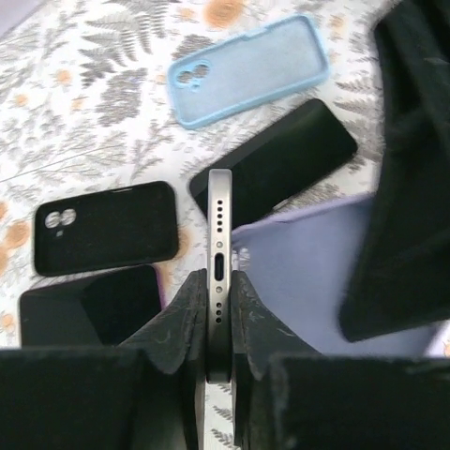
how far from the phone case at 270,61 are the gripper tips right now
Looks like 0.306 metres.

